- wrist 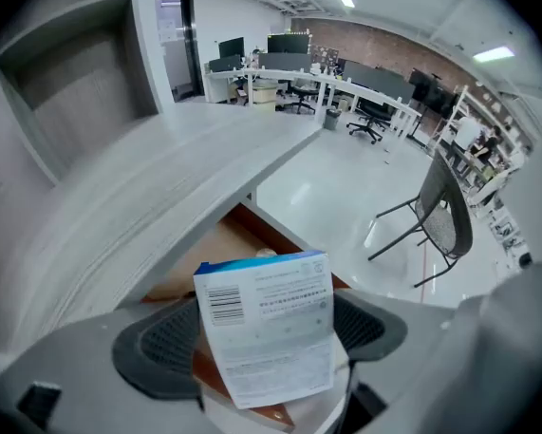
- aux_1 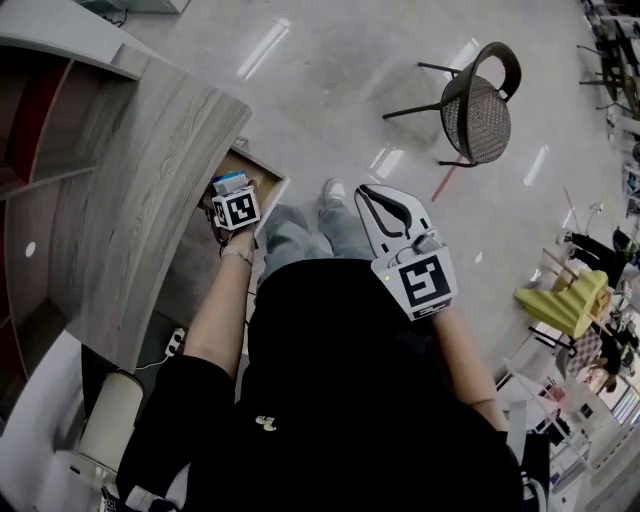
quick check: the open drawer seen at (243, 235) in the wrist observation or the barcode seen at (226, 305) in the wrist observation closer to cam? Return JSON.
{"answer": "barcode"}

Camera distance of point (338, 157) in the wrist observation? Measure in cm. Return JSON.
{"answer_cm": 159.2}

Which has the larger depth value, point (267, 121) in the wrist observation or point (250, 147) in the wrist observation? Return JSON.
{"answer": "point (267, 121) in the wrist observation"}

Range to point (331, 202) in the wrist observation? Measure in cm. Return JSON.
{"answer_cm": 113.7}

